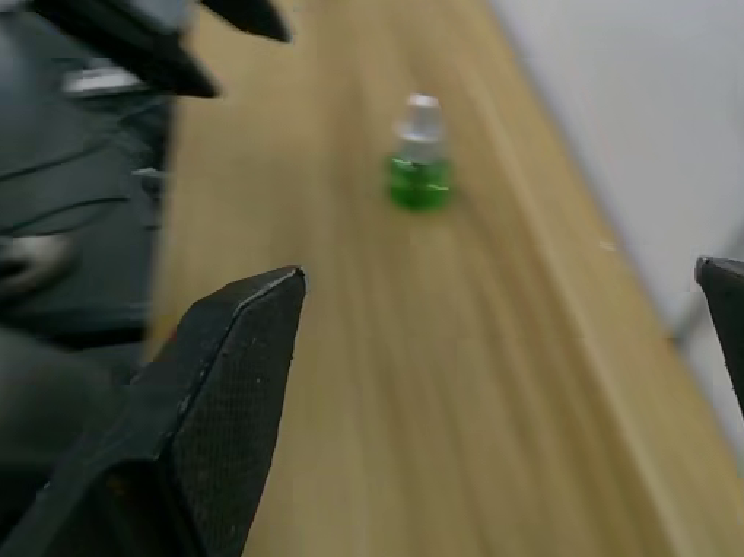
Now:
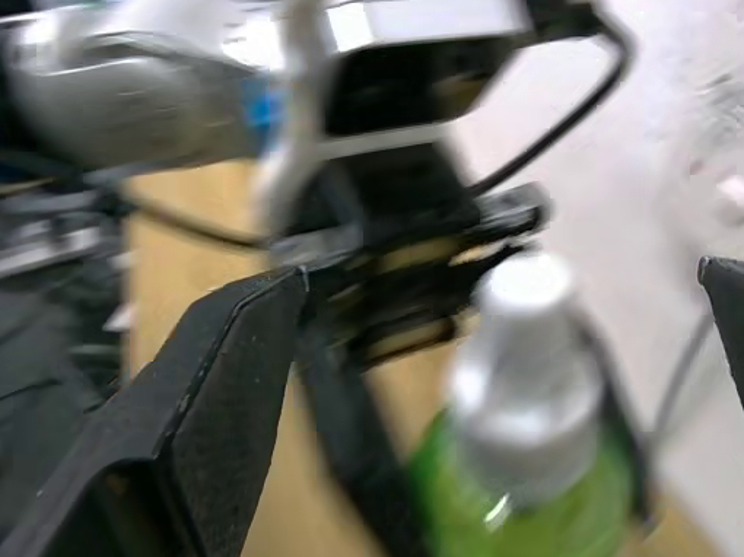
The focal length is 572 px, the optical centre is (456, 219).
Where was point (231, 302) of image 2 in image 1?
on the gripper
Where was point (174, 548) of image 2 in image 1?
on the gripper
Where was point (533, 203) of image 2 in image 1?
moved
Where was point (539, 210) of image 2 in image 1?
moved
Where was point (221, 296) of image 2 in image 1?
on the gripper
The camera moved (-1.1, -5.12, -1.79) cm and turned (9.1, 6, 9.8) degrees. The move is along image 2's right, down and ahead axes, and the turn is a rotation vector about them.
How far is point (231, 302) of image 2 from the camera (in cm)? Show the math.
In image 1: it moves with the camera, so can't triangulate
Depth by eye ~ 7.9 cm
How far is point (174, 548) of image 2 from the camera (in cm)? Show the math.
In image 1: it moves with the camera, so can't triangulate
Depth by eye ~ 6.2 cm
